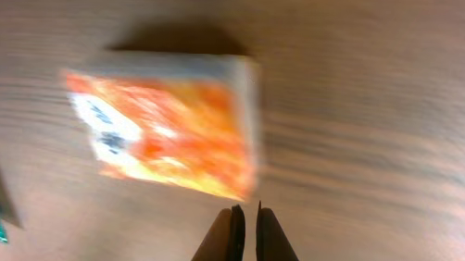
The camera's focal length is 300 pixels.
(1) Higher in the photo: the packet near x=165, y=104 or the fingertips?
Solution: the packet near x=165, y=104
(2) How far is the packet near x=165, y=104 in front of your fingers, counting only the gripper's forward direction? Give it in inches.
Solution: 1.0in
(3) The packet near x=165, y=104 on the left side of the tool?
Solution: yes
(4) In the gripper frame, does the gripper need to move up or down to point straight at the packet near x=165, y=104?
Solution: up
